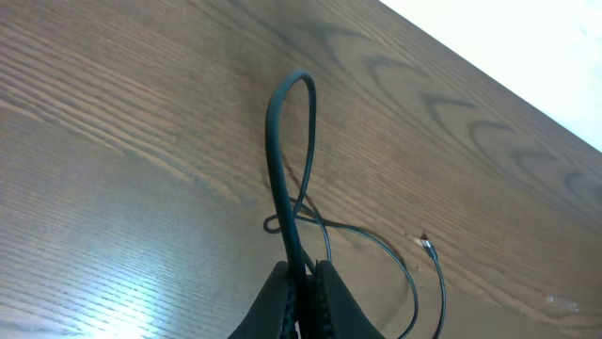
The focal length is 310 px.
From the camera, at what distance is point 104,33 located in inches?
13.02

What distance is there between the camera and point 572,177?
56.2 centimetres

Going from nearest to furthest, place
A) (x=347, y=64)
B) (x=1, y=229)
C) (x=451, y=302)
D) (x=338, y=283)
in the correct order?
(x=338, y=283) < (x=1, y=229) < (x=347, y=64) < (x=451, y=302)

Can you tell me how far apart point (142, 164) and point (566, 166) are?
0.701 metres

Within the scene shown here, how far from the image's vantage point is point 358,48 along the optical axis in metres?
0.433

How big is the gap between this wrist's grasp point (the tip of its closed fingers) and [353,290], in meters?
0.342

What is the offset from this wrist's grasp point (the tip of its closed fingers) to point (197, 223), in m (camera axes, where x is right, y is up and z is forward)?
(-0.121, -0.028, 0.253)

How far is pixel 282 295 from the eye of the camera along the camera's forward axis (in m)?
0.071

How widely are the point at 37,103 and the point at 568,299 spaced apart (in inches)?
32.74

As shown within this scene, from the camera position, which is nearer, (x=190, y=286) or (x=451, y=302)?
(x=190, y=286)

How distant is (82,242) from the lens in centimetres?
31.2

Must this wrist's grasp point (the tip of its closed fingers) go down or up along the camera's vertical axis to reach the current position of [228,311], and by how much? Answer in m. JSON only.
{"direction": "down", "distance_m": 0.130}

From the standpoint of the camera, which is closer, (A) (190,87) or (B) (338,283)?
(B) (338,283)

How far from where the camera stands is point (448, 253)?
0.460m

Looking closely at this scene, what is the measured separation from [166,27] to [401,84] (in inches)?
12.70

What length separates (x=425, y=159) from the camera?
0.458m

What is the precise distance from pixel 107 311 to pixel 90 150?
16.9cm

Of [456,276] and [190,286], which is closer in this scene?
[190,286]

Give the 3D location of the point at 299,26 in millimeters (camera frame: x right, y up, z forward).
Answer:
(-5, 191, 406)

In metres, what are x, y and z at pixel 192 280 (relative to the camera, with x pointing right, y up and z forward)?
(-0.125, -0.124, 0.343)

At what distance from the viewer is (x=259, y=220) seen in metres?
0.372

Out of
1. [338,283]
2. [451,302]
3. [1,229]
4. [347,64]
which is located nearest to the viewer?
[338,283]

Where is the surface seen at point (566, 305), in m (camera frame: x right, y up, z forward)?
(0.465, -0.239, 0.535)

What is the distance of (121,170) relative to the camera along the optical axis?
1.075 feet

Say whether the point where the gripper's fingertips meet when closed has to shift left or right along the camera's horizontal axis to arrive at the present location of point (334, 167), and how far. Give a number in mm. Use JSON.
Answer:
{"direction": "right", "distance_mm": 42}

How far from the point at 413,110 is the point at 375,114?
6.6cm

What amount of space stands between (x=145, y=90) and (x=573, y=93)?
62.4 centimetres
